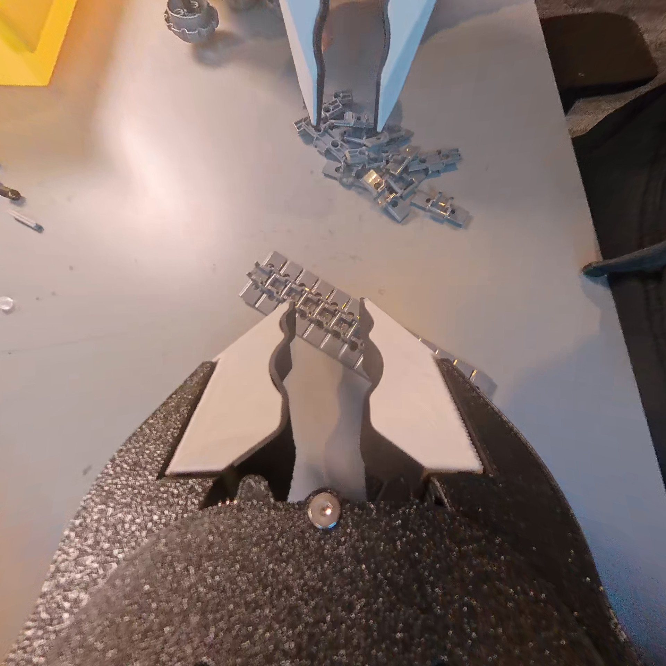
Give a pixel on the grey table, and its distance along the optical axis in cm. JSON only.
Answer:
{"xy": [144, 180], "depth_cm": 20.1}

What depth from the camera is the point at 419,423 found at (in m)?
0.073

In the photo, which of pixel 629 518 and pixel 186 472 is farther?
pixel 629 518

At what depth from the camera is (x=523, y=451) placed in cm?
6.7

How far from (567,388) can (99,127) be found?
370mm

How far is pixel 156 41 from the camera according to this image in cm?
23.1

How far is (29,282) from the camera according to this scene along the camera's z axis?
18.5cm

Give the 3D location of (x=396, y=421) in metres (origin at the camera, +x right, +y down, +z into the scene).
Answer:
(0.017, 0.023, 0.074)

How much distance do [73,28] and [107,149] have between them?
13.3cm

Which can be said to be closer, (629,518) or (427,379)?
(427,379)

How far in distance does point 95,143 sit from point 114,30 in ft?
0.376

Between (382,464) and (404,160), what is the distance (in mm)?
189

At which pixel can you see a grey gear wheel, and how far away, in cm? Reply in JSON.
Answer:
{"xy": [191, 19], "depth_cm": 20.6}

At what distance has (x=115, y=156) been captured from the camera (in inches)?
8.12

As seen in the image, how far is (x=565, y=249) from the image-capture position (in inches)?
7.19

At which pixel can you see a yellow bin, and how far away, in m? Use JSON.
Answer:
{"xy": [25, 43], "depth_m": 0.188}

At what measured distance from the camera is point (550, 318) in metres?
0.173

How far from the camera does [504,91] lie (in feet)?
0.695

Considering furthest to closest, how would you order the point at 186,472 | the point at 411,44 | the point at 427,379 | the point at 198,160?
the point at 198,160, the point at 411,44, the point at 427,379, the point at 186,472

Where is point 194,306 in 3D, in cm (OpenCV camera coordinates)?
(-8.9, -1.7, 17.9)
